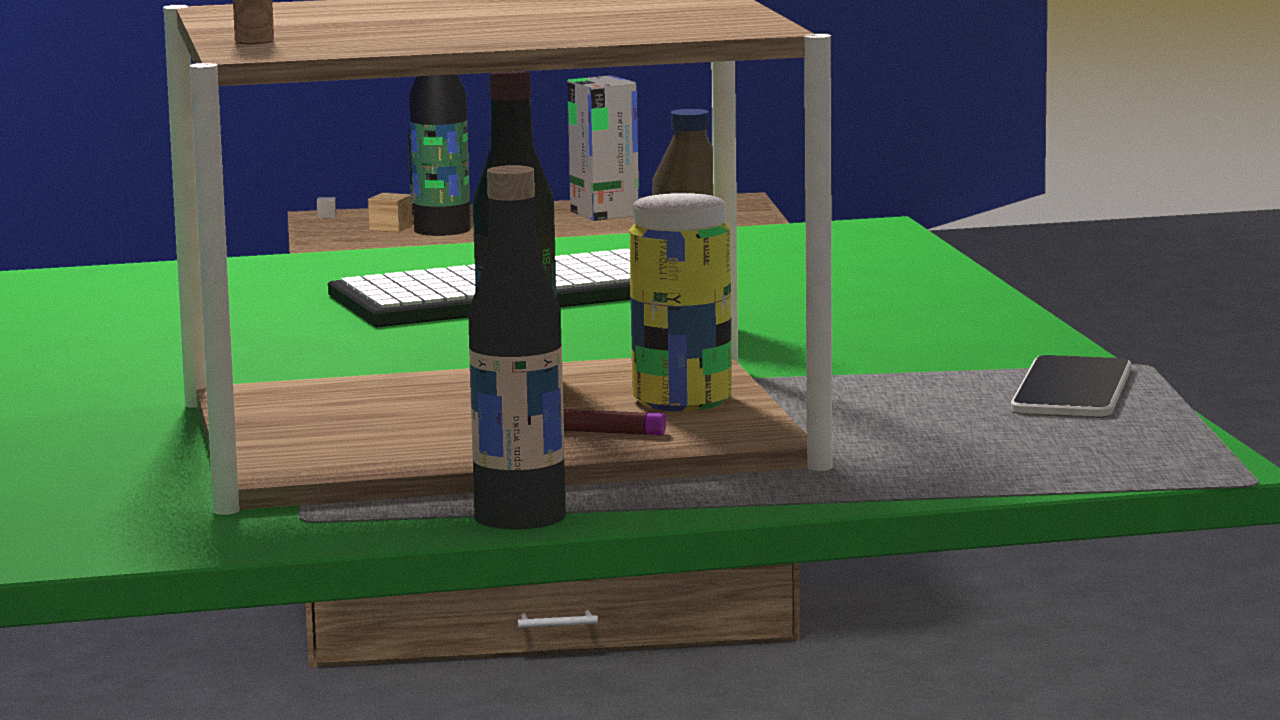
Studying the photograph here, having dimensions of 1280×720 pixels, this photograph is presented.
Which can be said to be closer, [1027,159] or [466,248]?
[466,248]

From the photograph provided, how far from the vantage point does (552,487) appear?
2127mm

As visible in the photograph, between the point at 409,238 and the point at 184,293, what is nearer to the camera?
the point at 184,293

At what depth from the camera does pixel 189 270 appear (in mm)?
2415

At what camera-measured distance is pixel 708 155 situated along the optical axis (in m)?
2.61

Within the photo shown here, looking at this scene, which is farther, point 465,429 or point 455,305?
point 455,305

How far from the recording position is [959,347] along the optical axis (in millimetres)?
2585

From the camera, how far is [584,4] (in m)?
2.35

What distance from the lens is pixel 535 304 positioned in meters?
2.10

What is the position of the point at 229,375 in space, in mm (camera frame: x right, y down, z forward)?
(-269, 10, 2149)

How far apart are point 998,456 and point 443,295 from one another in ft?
2.04

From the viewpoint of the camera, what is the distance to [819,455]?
224.2 centimetres

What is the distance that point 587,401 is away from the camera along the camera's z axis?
7.815 ft

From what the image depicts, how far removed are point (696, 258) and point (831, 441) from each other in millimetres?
173

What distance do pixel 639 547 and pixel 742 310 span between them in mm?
635

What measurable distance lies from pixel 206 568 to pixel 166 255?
11.000 feet

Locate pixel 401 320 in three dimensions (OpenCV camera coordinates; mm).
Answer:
(-196, -32, 2692)
